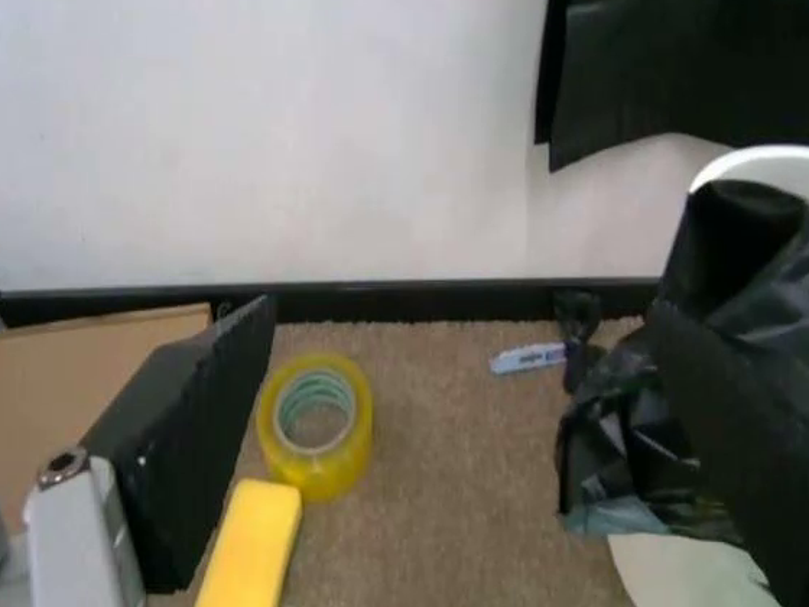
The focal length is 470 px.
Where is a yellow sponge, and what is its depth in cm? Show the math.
Position in the image: (244, 574)
Endpoints: (212, 554), (284, 577)
Size in the image = √((284 − 212)² + (577 − 554)²) = 76 px
Real size ≈ 6.7 cm
Distance = focal length × real size ÷ size in the image = 470 × 6.7 ÷ 76 = 41.4 cm
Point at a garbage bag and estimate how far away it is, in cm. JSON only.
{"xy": [730, 422], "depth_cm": 9.3}
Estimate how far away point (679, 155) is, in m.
0.526
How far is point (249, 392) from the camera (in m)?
0.106
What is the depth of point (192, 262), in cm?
56.0
